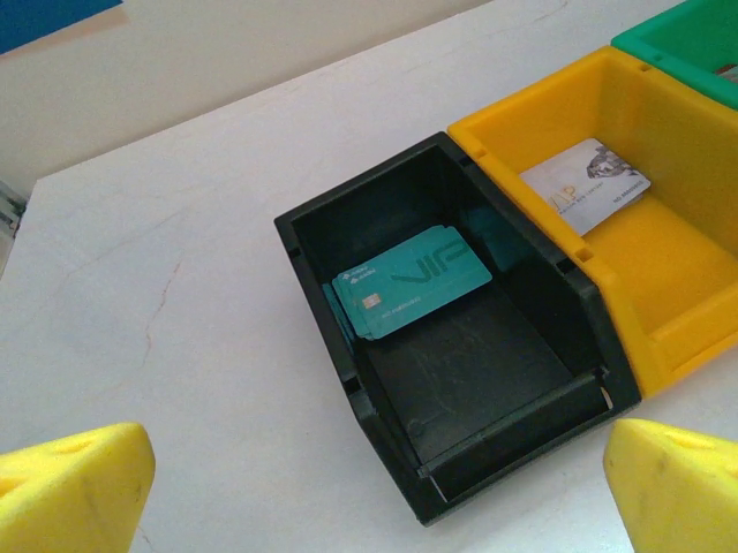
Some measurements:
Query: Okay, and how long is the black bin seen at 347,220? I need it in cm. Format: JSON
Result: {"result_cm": 17.9}
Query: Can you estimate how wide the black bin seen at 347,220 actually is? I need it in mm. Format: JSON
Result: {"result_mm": 118}
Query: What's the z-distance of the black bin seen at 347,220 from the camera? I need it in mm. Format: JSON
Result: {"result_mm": 290}
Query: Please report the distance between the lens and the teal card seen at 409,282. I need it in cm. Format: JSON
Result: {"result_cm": 30.2}
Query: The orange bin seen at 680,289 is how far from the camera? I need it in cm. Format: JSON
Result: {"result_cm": 26.1}
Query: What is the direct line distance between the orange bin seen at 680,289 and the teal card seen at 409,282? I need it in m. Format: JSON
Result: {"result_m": 0.159}
